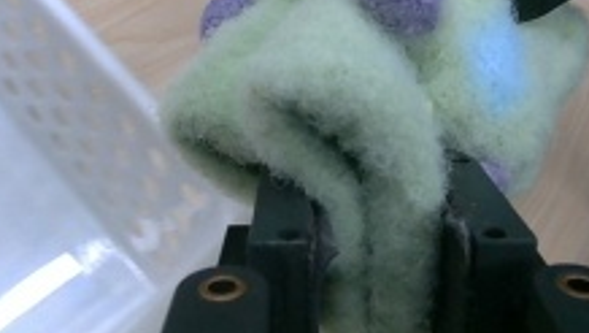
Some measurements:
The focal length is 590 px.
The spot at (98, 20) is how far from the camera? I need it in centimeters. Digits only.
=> 29.0
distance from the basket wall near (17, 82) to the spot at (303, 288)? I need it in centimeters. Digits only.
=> 19.0
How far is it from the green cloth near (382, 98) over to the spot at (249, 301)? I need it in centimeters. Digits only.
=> 3.1
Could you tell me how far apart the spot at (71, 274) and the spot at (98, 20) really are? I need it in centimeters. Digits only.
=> 13.1
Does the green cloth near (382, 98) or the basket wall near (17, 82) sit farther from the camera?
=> basket wall
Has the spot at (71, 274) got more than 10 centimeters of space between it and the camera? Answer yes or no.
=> Yes
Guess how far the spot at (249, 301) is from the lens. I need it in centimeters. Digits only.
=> 6.4
